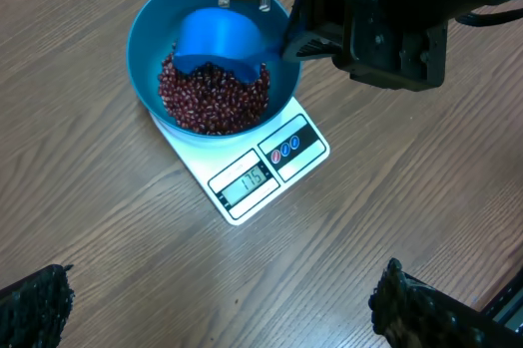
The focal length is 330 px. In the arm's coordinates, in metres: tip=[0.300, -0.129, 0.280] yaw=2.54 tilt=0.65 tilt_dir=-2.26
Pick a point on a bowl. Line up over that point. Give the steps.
Bowl: pixel (173, 3)
Where the gripper would land: (211, 244)
Gap right in the image ~ -0.043 m
Gap up in the image ~ 0.243 m
Image right, in the arm's axes = (cos(yaw), sin(yaw)) = (cos(2.54), sin(2.54)) = (-0.824, 0.566)
Image up, in the arm's axes = (-sin(yaw), cos(yaw)) = (-0.566, -0.824)
Move = gap right * image right + gap up * image up = -0.043 * (-0.824, 0.566) + 0.243 * (-0.566, -0.824) = (-0.102, -0.225) m
New position = tip + move = (0.300, -0.129) + (-0.102, -0.225) = (0.198, -0.354) m
Distance to move = sqrt((-0.102)**2 + (-0.225)**2) = 0.247 m
Already lined up (within 0.02 m)? 0.247 >= 0.02, so no
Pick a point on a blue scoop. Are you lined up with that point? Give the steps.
Blue scoop: pixel (222, 39)
Where the gripper would land: (211, 244)
Gap right in the image ~ 0.005 m
Gap up in the image ~ 0.179 m
Image right, in the arm's axes = (cos(yaw), sin(yaw)) = (cos(2.54), sin(2.54)) = (-0.824, 0.566)
Image up, in the arm's axes = (-sin(yaw), cos(yaw)) = (-0.566, -0.824)
Move = gap right * image right + gap up * image up = 0.005 * (-0.824, 0.566) + 0.179 * (-0.566, -0.824) = (-0.105, -0.145) m
New position = tip + move = (0.300, -0.129) + (-0.105, -0.145) = (0.195, -0.274) m
Distance to move = sqrt((-0.105)**2 + (-0.145)**2) = 0.179 m
Lined up (within 0.02 m)? 0.179 >= 0.02, so no
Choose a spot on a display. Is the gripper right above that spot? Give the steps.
Display: pixel (251, 179)
Where the gripper would land: (211, 244)
Gap right in the image ~ 0.044 m
Gap up in the image ~ 0.074 m
Image right, in the arm's axes = (cos(yaw), sin(yaw)) = (cos(2.54), sin(2.54)) = (-0.824, 0.566)
Image up, in the arm's axes = (-sin(yaw), cos(yaw)) = (-0.566, -0.824)
Move = gap right * image right + gap up * image up = 0.044 * (-0.824, 0.566) + 0.074 * (-0.566, -0.824) = (-0.078, -0.036) m
New position = tip + move = (0.300, -0.129) + (-0.078, -0.036) = (0.222, -0.165) m
Distance to move = sqrt((-0.078)**2 + (-0.036)**2) = 0.086 m
Lined up (within 0.02 m)? 0.086 >= 0.02, so no
